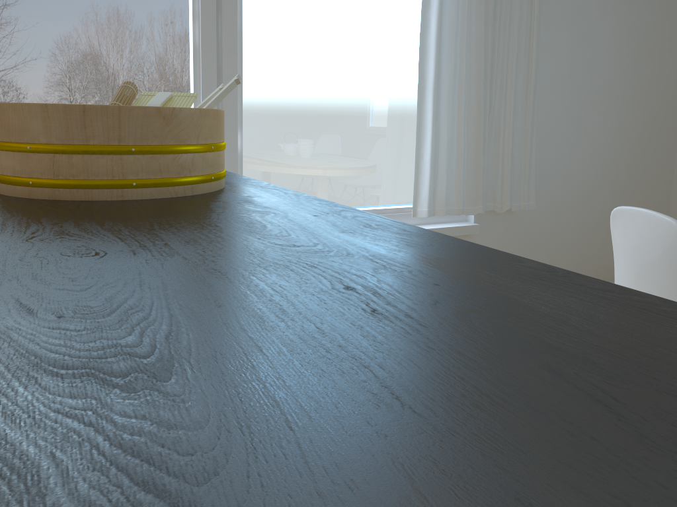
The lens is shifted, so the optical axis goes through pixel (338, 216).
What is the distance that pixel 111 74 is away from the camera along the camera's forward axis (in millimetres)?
2252

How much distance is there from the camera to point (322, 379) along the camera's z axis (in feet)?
0.94

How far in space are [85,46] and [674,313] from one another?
7.40 feet

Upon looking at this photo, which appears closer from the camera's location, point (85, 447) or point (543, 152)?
point (85, 447)

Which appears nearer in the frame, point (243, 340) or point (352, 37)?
point (243, 340)

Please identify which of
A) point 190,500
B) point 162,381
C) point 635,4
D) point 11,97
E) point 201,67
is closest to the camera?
point 190,500

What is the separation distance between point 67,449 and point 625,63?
387 centimetres

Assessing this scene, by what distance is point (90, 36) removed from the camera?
2196 millimetres

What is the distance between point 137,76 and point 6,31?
46 cm

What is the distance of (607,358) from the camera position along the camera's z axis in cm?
32

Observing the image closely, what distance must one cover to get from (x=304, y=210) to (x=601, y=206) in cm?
325

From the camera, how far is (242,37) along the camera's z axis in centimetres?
245

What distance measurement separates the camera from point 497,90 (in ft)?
9.72

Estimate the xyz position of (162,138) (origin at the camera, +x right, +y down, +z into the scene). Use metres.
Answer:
(-0.26, -0.12, 0.88)

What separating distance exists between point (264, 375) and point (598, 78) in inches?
141

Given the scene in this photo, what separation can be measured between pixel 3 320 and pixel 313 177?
2388 millimetres

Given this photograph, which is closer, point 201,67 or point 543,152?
point 201,67

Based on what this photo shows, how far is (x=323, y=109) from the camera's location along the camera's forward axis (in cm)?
270

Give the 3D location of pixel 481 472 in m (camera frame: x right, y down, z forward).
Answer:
(0.05, 0.09, 0.21)

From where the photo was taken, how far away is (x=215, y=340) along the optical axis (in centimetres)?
33

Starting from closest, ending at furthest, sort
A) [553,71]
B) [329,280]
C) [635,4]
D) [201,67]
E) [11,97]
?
[329,280] < [11,97] < [201,67] < [553,71] < [635,4]

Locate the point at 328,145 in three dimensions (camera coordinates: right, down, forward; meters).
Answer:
(-0.05, -0.33, 2.74)

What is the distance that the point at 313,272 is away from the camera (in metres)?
0.48
